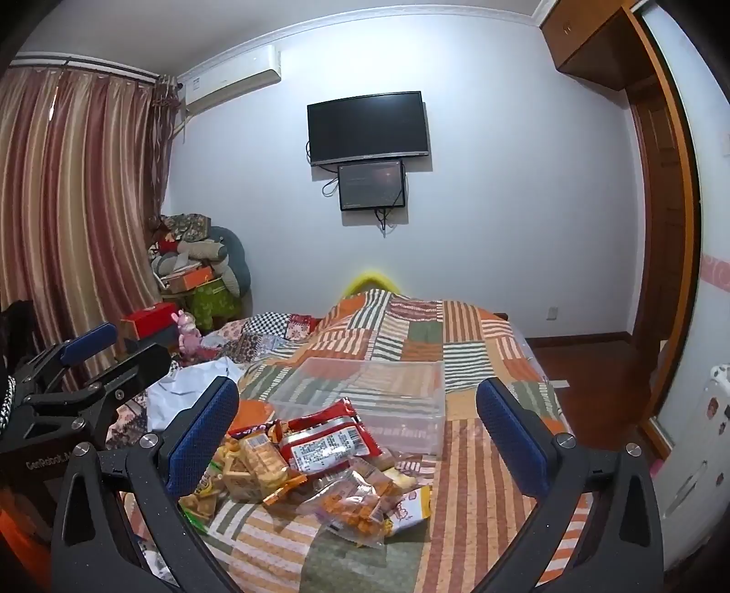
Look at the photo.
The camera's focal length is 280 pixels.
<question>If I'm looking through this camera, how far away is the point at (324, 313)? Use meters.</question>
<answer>about 1.930 meters</answer>
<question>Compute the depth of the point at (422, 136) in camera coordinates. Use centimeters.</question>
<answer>about 140.0 centimeters</answer>
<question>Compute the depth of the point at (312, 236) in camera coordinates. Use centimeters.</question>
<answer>about 178.9 centimeters</answer>
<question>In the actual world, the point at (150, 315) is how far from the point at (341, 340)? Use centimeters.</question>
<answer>about 90.3 centimeters</answer>
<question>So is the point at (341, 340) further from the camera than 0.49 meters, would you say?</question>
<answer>yes</answer>
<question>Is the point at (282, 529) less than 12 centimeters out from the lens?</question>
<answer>no</answer>
